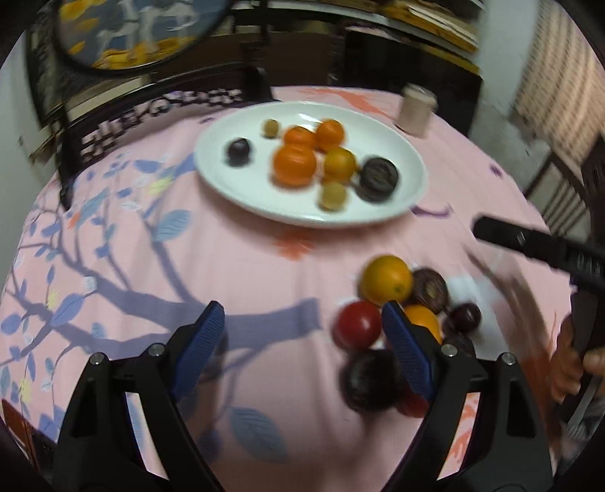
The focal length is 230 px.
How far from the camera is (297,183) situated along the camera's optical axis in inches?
8.29

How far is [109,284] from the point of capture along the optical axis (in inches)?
5.58

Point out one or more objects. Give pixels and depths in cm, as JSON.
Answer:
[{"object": "orange", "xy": [386, 279], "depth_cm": 13.8}, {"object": "red tomato", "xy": [357, 324], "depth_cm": 12.6}]

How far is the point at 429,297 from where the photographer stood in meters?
0.146

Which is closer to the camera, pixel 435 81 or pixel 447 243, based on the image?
pixel 447 243

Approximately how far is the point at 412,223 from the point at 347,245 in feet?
0.265

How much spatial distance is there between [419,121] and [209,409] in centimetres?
47.4

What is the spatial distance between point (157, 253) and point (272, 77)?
1023 mm

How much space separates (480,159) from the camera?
0.340 metres

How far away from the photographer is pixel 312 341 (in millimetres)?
138

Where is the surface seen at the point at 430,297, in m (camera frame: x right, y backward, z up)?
(0.093, -0.146, -0.041)

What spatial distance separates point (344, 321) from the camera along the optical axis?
130 millimetres

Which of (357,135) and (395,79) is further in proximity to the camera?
(395,79)

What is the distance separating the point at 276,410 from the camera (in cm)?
10.8

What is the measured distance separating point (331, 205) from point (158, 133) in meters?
0.314

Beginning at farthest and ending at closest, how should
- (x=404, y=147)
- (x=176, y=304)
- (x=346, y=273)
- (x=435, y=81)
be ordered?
(x=435, y=81)
(x=404, y=147)
(x=346, y=273)
(x=176, y=304)

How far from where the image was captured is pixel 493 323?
0.148 metres

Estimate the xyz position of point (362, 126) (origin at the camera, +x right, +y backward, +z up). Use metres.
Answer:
(0.088, -0.302, 0.165)
